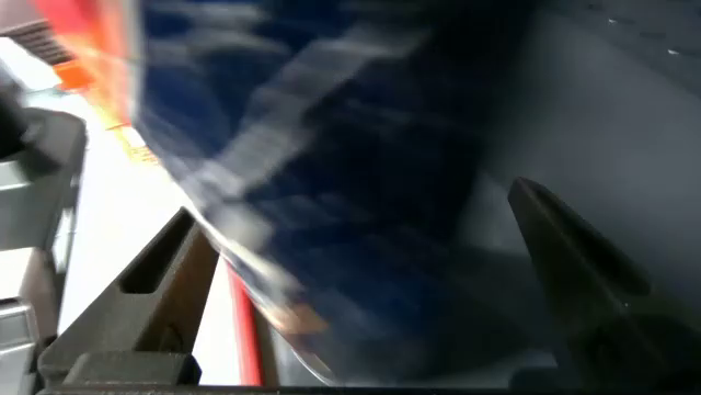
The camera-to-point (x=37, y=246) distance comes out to 33.0 cm.
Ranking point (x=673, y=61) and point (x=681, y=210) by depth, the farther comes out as point (x=673, y=61).
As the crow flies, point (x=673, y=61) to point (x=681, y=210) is 10.2 cm.
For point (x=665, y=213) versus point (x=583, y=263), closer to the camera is point (x=583, y=263).
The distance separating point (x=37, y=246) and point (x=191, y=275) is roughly 35.0 cm.
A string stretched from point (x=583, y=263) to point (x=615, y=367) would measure 2.2 cm.
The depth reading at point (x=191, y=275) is 8.8 cm.
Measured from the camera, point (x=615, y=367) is 7.4 cm away.
